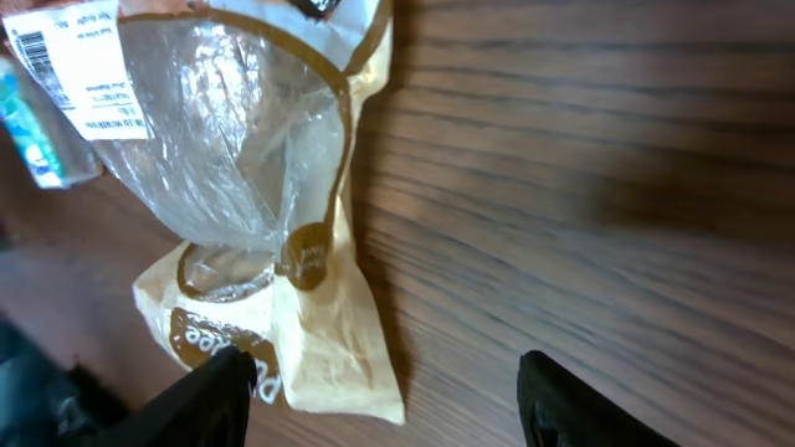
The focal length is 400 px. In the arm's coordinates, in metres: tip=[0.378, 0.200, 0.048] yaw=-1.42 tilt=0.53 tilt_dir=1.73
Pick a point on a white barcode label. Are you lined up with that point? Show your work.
White barcode label: pixel (76, 58)
Going straight down, the gripper lands at: (476, 264)
Offset right in the picture: about -0.111 m
Offset up in the picture: about 0.065 m
Picture right, in the arm's axes = (cos(yaw), sin(yaw)) = (cos(-1.42), sin(-1.42)) = (0.150, -0.989)
Picture up, in the arm's axes = (-sin(yaw), cos(yaw)) = (0.989, 0.150)
Move = offset right * picture right + offset up * picture up = -0.111 * (0.150, -0.989) + 0.065 * (0.989, 0.150) = (0.048, 0.120) m
Target = tip + move = (0.378, 0.200) + (0.048, 0.120) = (0.426, 0.320) m
Distance to move = sqrt(0.048^2 + 0.120^2) = 0.129 m
Lined up (within 0.02 m)? 0.129 >= 0.02, so no
